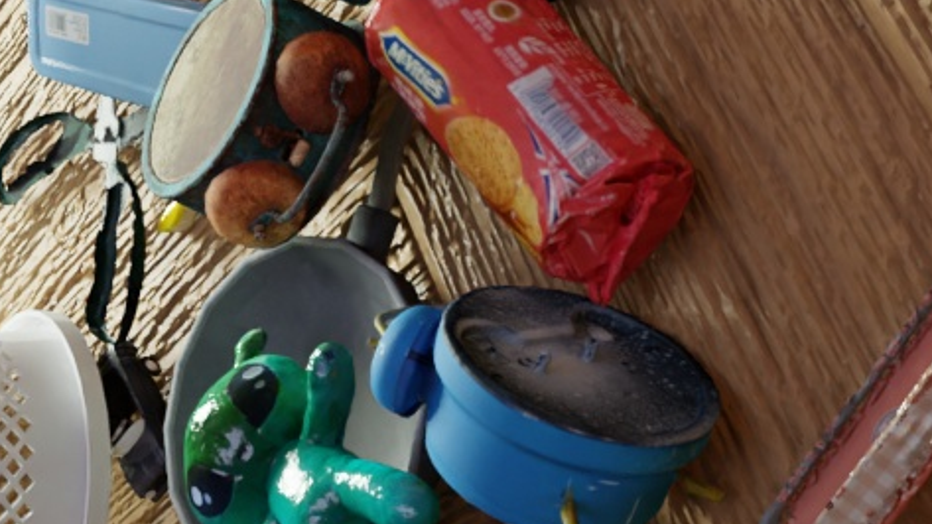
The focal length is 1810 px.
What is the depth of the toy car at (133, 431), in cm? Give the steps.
Endpoints: (123, 341), (148, 501)
Real size ≈ 8.9 cm
Apparent size = √((148 − 123)² + (501 − 341)²) = 162 px
Distance = focal length × real size ÷ apparent size = 1810 × 8.9 ÷ 162 = 99.4 cm
